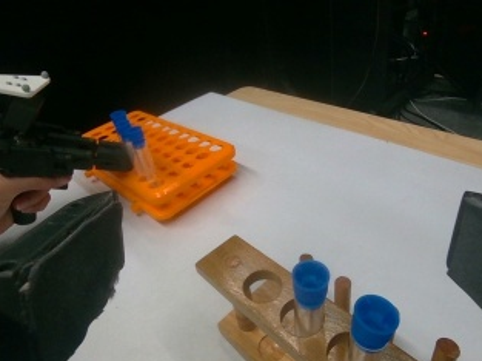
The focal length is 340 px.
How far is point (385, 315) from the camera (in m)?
0.126
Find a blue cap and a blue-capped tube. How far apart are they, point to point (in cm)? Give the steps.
Blue cap: pixel (376, 318), depth: about 12.6 cm
Blue-capped tube: pixel (311, 275), depth: about 14.9 cm
Offset in the image plane: about 2.3 cm
Depth offset = 14.9 - 12.6 = 2.3 cm
Total distance = sqrt(offset in the image plane^2 + depth offset^2) = sqrt(2.3^2 + 2.3^2) = 3.3 cm
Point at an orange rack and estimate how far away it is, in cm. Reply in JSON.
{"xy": [194, 165], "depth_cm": 38.5}
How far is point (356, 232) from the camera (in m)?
0.329
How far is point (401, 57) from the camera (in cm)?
168.6
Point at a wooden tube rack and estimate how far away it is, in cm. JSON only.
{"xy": [251, 281], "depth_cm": 20.3}
